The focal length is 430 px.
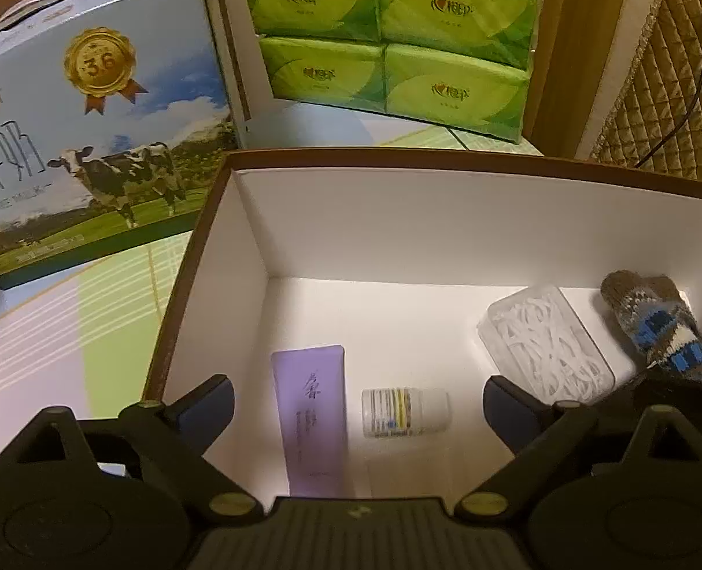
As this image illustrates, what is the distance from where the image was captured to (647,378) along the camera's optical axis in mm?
197

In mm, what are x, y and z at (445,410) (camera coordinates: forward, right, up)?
(245, 56, -75)

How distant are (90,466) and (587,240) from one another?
0.896 ft

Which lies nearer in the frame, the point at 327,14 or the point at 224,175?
the point at 224,175

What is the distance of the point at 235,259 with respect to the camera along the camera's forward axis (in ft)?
0.771

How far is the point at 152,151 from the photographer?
0.874 ft

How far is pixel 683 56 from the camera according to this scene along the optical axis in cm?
44.7

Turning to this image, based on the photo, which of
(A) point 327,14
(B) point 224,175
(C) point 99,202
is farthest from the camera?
(A) point 327,14

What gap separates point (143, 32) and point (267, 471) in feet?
0.876

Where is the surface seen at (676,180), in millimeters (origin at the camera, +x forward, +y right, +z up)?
(194, 190, 61)

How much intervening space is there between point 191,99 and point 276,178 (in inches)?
3.51

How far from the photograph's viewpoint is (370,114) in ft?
1.352

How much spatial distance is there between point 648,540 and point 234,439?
22.4 cm

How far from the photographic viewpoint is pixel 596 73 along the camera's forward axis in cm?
65.9

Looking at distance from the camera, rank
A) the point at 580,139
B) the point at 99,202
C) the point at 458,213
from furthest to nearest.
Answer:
1. the point at 580,139
2. the point at 99,202
3. the point at 458,213

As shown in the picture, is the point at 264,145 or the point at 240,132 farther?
the point at 264,145

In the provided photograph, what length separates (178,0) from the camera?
0.621ft

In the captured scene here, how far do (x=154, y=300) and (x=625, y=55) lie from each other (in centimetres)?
82.8

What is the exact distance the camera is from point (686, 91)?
475 mm

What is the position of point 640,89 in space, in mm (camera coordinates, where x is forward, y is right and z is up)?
(547, 482, 326)

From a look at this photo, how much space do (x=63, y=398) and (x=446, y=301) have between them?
290 millimetres

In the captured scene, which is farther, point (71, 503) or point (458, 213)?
point (458, 213)

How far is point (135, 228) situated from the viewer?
31.8 cm
